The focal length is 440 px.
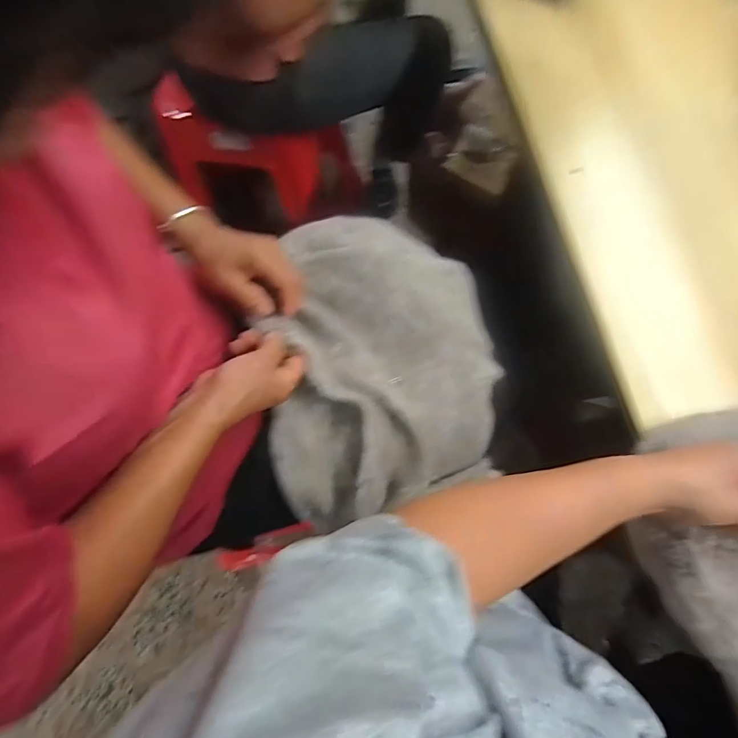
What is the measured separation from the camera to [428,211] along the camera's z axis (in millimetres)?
1115

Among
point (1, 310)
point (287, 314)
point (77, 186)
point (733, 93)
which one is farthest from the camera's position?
point (733, 93)

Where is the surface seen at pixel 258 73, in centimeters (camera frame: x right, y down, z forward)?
(-17.7, -47.1, 70.6)

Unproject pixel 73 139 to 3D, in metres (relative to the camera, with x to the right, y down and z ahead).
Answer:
(-0.217, -0.169, 0.326)

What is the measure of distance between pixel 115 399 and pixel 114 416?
12 millimetres

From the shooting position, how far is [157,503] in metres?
0.347

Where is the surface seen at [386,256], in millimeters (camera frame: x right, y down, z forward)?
(20, -128, 503)

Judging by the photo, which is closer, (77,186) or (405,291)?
(77,186)

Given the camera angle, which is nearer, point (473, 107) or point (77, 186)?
point (77, 186)

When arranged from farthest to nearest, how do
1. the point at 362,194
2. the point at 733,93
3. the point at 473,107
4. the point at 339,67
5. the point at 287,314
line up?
1. the point at 362,194
2. the point at 473,107
3. the point at 339,67
4. the point at 733,93
5. the point at 287,314

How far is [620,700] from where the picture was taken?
0.319 metres

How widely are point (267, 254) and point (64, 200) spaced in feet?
0.580

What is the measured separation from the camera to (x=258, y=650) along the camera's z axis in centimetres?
15.2

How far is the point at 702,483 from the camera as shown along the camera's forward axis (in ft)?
1.067

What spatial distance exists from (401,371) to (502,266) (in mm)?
599

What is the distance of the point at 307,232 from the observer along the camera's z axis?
1.772ft

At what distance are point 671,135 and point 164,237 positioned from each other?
0.601 m

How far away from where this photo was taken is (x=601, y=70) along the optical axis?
0.579 meters

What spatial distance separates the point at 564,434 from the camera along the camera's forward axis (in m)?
0.952

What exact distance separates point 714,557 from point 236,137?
0.956 metres

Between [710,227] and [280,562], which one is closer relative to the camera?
[280,562]

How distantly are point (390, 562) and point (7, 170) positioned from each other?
32.9cm

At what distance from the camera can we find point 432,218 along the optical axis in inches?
43.48
